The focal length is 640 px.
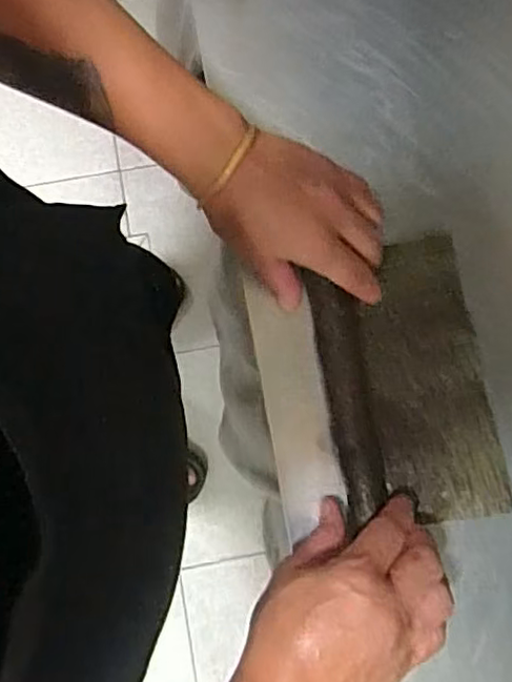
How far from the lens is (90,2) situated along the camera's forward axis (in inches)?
13.32

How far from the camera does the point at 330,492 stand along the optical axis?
49.3cm

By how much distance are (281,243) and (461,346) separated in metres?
0.18

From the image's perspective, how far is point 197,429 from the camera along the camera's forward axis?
1.29 m

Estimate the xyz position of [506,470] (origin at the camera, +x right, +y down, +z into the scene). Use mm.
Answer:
(181, 88, 496)

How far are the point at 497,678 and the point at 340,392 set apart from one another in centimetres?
21.9

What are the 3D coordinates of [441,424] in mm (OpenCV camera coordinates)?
(136, 55, 497)

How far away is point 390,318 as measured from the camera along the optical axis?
49.9 cm

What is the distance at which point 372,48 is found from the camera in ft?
1.65

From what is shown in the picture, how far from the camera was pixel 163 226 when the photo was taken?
50.86 inches

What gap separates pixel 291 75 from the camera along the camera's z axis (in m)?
0.50

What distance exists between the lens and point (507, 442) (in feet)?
1.64

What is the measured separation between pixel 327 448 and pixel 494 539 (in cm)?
13.1

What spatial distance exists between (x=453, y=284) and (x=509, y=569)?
202 mm

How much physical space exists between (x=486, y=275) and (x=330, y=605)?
0.26m

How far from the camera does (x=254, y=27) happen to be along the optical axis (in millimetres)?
496

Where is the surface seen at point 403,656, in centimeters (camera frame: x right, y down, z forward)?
(8.4, 17.6, 41.2)
